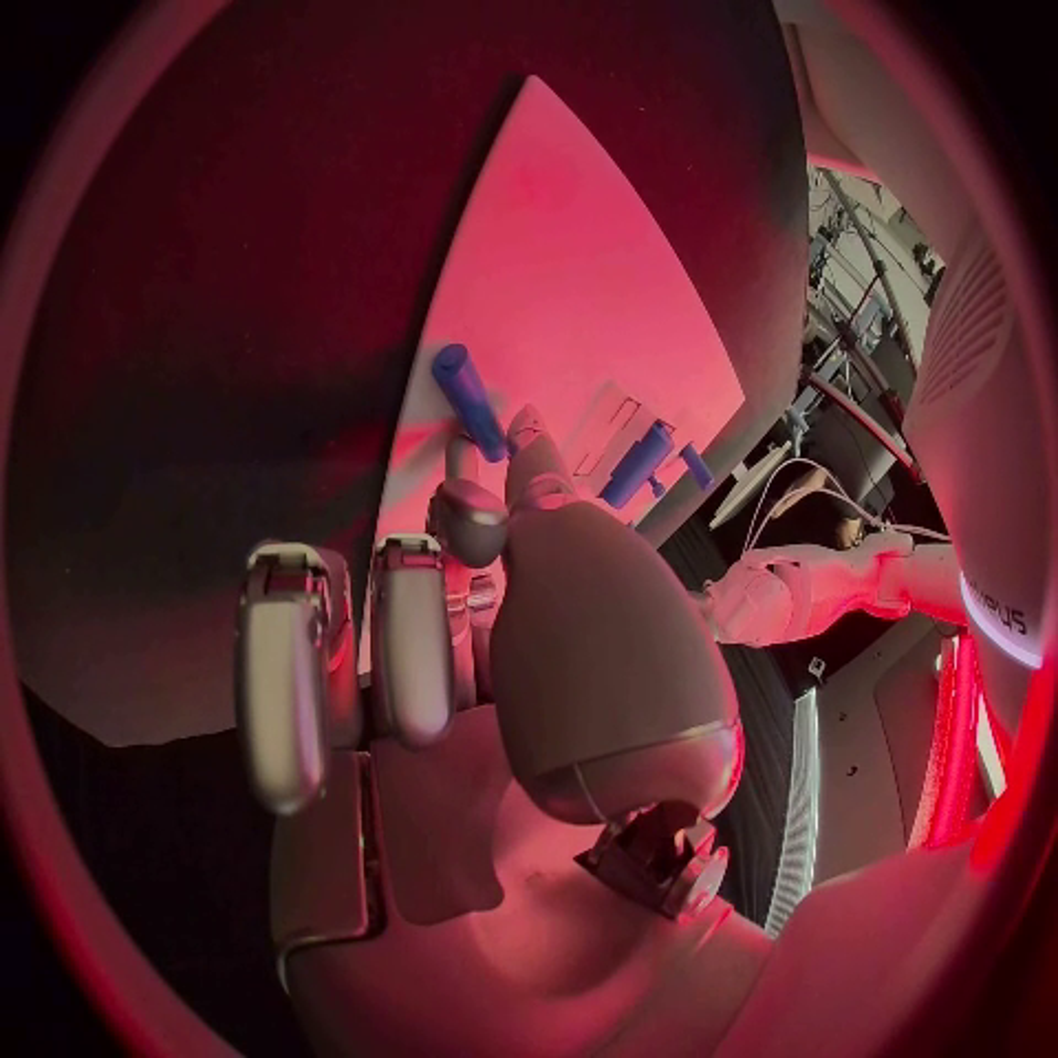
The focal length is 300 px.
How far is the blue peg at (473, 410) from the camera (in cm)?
11.3
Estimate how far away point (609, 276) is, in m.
0.110
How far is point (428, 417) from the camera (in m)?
0.120
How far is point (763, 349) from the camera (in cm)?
24.0
